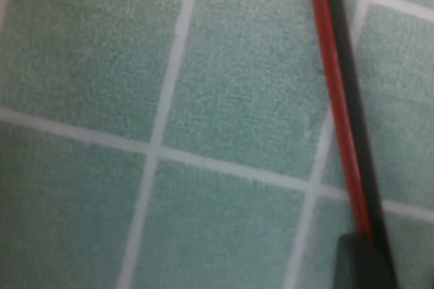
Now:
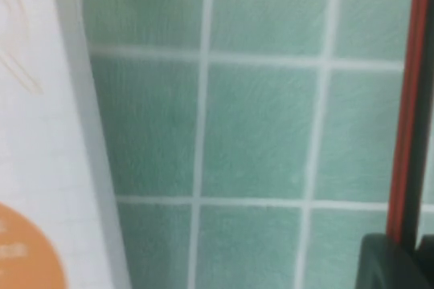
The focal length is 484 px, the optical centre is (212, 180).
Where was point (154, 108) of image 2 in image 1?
[103, 201]
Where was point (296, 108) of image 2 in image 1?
[296, 234]
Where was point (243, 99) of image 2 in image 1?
[228, 209]
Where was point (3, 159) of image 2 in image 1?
out of view
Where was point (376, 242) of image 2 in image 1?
on the gripper
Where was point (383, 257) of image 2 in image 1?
on the gripper
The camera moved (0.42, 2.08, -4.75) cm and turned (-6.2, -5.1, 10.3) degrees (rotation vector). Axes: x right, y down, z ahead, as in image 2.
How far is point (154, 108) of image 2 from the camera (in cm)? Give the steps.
Match in image 1: (103, 201)
Lens distortion: small
With the camera's turn undone = (103, 201) rotated by (6.2, 5.1, -10.3) degrees = (148, 164)
Parallax in y = 164 − 108 = 56 px
Pixels from centre = 164 − 180 = -16 px
Depth = (focal length × move down − pixels from centre × move ahead) ÷ parallax = (484 × 2.08 − (-16) × (-4.75)) ÷ 56 = (1006.72 − 76) ÷ 56 = 930.72 ÷ 56 = 16.6 cm
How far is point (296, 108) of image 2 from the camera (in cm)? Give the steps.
Match in image 1: (296, 234)
Lens distortion: small
With the camera's turn undone = (296, 234) rotated by (6.2, 5.1, -10.3) degrees = (344, 162)
Parallax in y = 162 − 108 = 54 px
Pixels from centre = 162 − 180 = -18 px
Depth = (focal length × move down − pixels from centre × move ahead) ÷ parallax = (484 × 2.08 − (-18) × (-4.75)) ÷ 54 = (1006.72 − 85.5) ÷ 54 = 921.22 ÷ 54 = 17.1 cm
